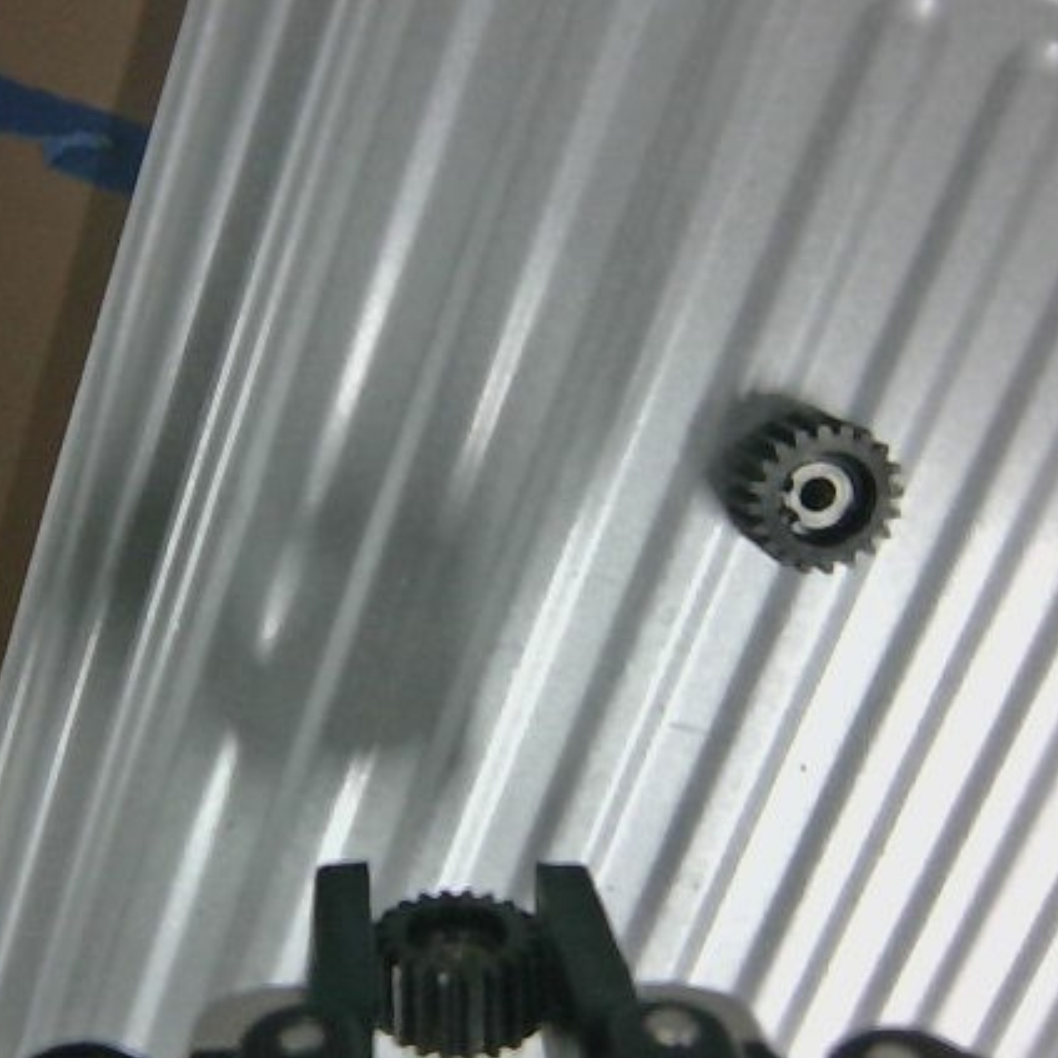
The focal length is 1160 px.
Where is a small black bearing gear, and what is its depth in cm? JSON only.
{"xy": [814, 487], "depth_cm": 16.3}
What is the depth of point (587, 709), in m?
0.178
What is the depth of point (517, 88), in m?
0.160
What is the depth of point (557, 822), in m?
0.183
